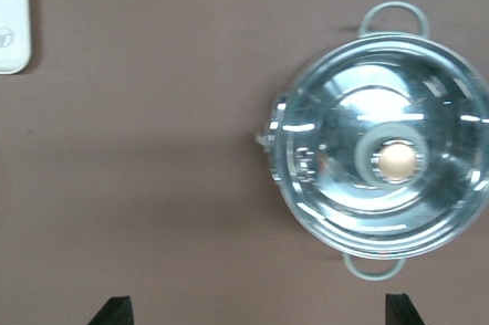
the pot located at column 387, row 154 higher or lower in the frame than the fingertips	Higher
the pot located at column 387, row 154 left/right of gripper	Right
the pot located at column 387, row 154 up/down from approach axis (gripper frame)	Up 0.025 m
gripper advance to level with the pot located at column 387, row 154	0.242 m
